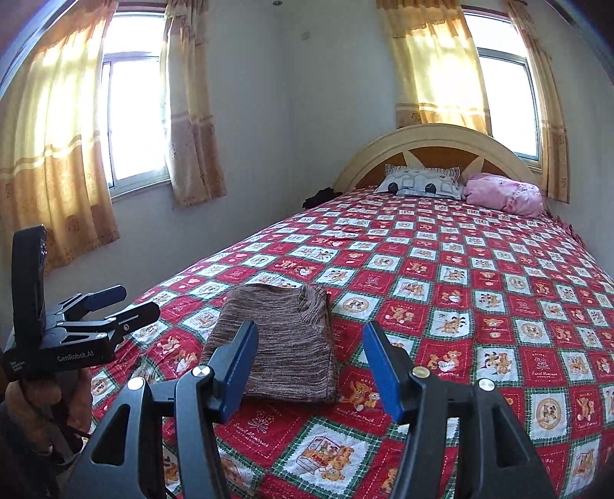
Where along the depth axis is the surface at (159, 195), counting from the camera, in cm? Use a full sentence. Looking through the camera, the surface at (159, 195) is about 119.7 centimetres away.
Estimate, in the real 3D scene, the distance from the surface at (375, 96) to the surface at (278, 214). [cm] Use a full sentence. A straight line from the surface at (375, 96) to the surface at (278, 214) would be 139.2 centimetres long.
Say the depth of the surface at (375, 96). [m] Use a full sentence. From the lens, the surface at (375, 96) is about 1.548 metres away.
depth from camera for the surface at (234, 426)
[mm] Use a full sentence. The surface at (234, 426) sits 236 millimetres from the camera.
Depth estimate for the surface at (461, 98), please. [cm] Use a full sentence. The depth of the surface at (461, 98) is 117.7 centimetres.
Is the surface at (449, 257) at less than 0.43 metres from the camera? No.
